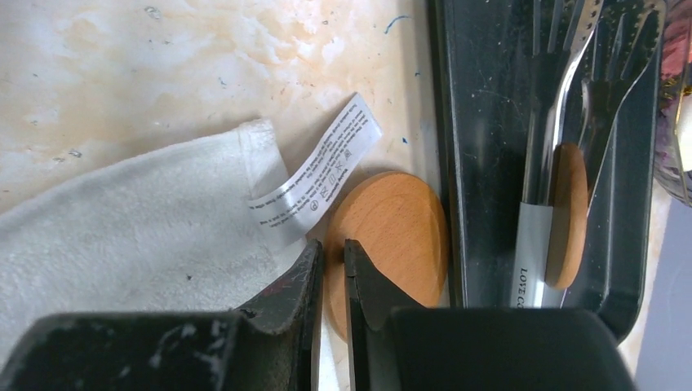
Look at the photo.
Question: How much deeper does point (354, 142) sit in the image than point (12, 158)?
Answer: approx. 6.1 centimeters

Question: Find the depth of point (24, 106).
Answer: approx. 10.7 centimeters

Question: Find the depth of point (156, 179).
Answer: approx. 12.3 centimeters

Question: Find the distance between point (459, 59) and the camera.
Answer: approx. 19.8 centimeters

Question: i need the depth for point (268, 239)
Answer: approx. 14.7 centimeters

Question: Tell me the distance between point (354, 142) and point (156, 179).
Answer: approx. 8.6 centimeters

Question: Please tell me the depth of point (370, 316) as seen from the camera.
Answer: approx. 7.1 centimeters

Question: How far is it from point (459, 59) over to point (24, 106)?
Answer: approx. 19.3 centimeters

